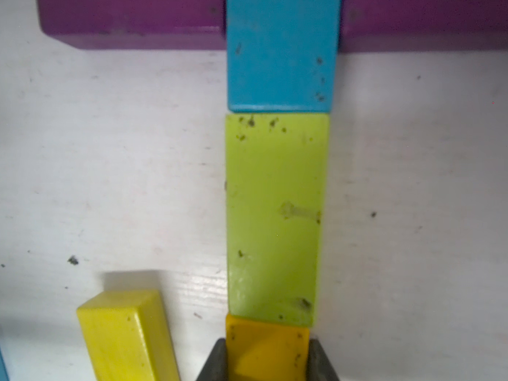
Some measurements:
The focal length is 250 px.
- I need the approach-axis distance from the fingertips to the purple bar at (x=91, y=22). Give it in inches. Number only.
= 1.0
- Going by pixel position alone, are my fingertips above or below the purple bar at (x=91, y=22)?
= below
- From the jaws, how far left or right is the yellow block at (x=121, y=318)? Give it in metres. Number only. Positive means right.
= -0.056
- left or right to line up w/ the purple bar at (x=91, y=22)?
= left
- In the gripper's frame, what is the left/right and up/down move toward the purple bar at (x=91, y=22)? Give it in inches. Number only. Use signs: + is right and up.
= -2.0, 4.0
